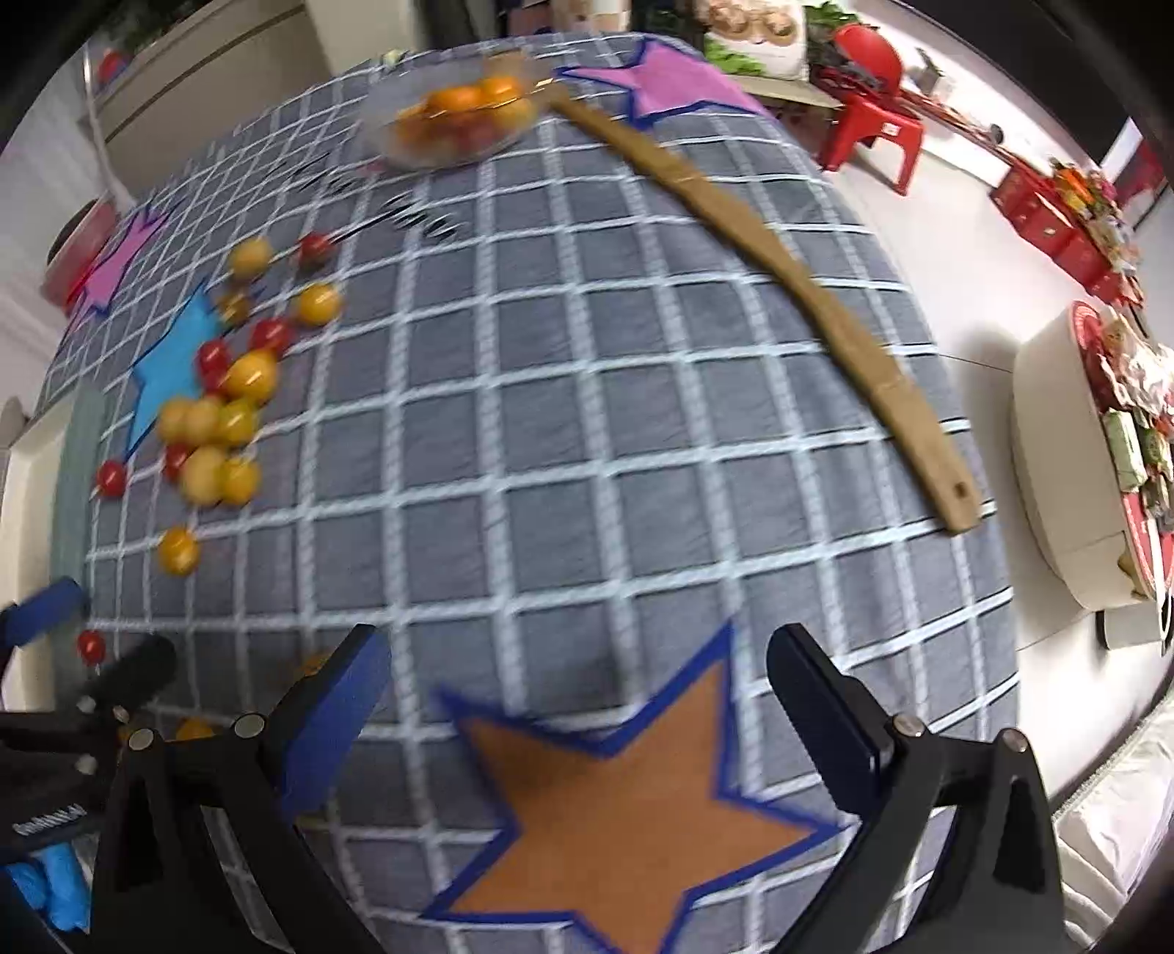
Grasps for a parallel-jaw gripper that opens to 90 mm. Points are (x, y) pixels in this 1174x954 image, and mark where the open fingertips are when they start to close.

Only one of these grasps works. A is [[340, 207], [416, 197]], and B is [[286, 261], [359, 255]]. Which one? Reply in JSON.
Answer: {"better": "B", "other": "misses"}

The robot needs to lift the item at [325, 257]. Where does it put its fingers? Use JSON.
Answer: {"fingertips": [[290, 280], [351, 236]]}

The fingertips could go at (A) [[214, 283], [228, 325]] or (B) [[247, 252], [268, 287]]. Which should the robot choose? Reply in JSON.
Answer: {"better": "B", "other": "misses"}

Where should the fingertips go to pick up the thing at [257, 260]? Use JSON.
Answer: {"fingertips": [[225, 299], [287, 238]]}

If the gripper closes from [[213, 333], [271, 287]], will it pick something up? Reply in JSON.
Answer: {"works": true}

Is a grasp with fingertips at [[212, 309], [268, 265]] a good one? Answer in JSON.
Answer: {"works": false, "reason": "misses"}

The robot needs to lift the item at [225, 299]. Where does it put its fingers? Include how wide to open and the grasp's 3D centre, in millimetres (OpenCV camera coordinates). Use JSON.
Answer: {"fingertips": [[211, 322], [276, 304]], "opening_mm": 58, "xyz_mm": [-189, -106, 187]}

